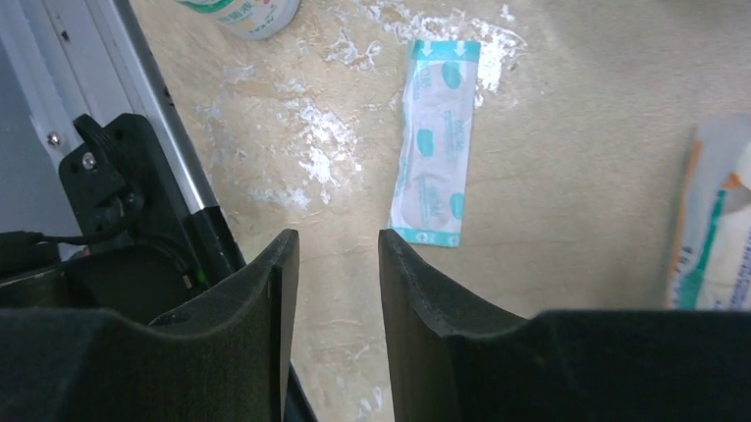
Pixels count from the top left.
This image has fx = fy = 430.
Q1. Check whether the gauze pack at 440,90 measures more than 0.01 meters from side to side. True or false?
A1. true

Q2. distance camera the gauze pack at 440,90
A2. 182 millimeters

